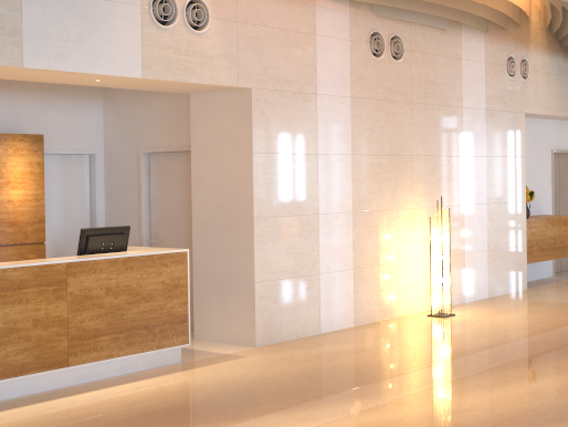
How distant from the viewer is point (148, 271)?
8897 mm

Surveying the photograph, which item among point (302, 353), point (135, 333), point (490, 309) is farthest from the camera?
point (490, 309)

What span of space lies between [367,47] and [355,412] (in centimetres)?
537

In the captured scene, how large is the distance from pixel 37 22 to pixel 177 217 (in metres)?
3.55

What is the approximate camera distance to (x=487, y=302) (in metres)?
12.9

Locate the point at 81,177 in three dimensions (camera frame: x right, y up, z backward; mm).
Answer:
(-2347, 422, -11641)

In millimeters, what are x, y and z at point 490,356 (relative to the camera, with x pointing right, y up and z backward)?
(1925, -1338, -9069)

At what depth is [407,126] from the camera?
11.9 m

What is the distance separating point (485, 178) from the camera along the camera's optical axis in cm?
1330

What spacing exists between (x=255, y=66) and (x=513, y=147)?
5388mm

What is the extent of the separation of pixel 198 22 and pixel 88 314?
9.82 feet

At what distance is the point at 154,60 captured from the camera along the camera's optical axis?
8.91 m

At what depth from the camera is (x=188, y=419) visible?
23.1ft

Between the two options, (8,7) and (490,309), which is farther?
(490,309)

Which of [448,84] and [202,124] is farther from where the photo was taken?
[448,84]

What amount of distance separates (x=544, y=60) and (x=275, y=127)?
20.3 ft

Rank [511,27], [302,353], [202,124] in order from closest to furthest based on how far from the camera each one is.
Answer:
[302,353] → [202,124] → [511,27]

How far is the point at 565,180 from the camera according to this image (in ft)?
54.9

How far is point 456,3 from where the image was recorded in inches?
467

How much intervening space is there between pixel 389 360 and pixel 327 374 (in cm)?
83

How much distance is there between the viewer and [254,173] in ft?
32.5

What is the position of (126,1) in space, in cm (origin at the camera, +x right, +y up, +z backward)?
(-137, 185, -867)

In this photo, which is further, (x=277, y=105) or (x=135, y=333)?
(x=277, y=105)
